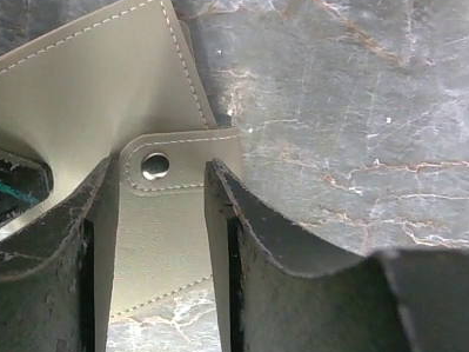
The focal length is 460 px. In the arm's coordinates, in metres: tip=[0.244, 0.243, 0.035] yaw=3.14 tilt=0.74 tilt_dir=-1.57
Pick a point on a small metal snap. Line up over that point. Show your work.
Small metal snap: at (155, 166)
Where the gripper would land: (161, 168)
Offset right in the picture ≈ -0.002 m
Offset up in the picture ≈ 0.000 m
Picture right, in the arm's axes = (cos(yaw), sin(yaw)) = (cos(3.14), sin(3.14)) = (-1.000, 0.002)
Picture up, in the arm's axes = (-sin(yaw), cos(yaw)) = (-0.002, -1.000)
Move = offset right · picture right + offset up · picture up = -0.002 · (-1.000, 0.002) + 0.000 · (-0.002, -1.000) = (0.002, 0.000) m
New position = tip + move = (0.244, 0.243) + (0.002, 0.000) = (0.246, 0.243) m
Distance to move = √(0.002² + 0.000²) = 0.002 m
Lined up to begin with (within 0.02 m)? 0.002 < 0.02, so yes
